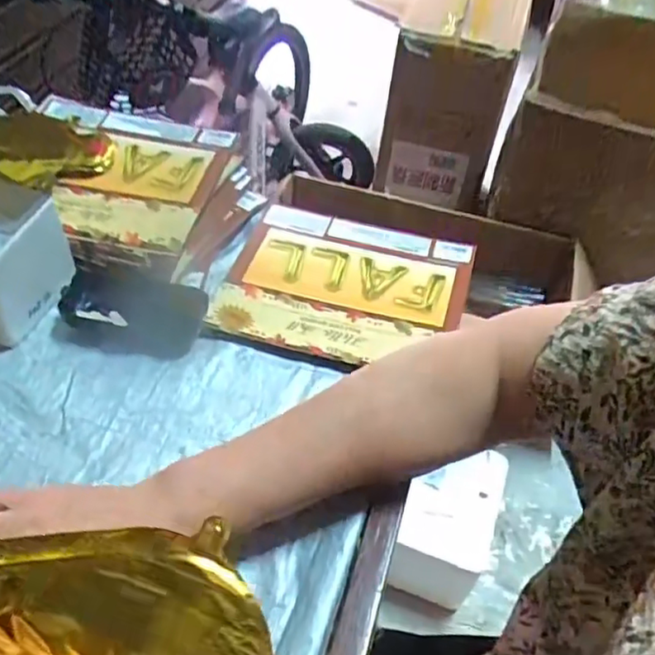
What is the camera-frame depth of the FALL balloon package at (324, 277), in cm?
52.1
